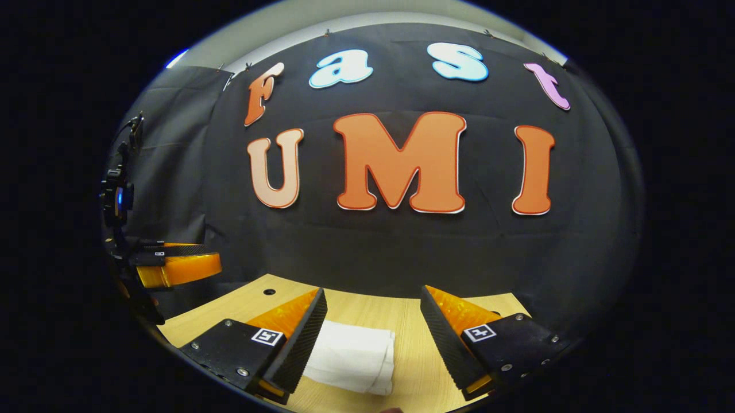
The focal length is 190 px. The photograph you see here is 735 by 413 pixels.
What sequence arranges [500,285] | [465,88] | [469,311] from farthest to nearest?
[500,285]
[465,88]
[469,311]

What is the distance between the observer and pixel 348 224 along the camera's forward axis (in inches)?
21.16

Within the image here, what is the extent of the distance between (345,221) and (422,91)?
49.0 cm

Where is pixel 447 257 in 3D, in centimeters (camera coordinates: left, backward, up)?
(-23.5, -49.9, -15.6)

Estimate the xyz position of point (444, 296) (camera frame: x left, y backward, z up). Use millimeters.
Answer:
(-58, -118, -74)

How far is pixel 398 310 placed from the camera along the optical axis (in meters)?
0.53

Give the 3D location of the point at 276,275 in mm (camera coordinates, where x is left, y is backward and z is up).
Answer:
(396, -680, -316)

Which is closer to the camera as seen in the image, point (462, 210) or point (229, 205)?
point (462, 210)

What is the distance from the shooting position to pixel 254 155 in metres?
0.54

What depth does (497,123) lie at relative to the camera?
369 millimetres

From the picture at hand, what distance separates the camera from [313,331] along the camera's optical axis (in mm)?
97

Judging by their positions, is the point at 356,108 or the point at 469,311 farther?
the point at 356,108

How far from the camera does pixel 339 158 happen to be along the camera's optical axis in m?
0.50

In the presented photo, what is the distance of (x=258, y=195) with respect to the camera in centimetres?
58.3

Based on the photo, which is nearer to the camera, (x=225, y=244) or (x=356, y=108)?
(x=356, y=108)

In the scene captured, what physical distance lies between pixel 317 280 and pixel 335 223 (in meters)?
0.28

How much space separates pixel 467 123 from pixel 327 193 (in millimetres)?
462

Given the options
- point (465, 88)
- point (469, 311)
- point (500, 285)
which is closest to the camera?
point (469, 311)

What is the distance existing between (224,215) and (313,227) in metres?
0.40

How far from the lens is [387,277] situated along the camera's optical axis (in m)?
0.56

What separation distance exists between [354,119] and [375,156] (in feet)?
0.46

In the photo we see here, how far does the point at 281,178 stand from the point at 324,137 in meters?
0.21

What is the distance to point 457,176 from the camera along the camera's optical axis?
43.5 cm
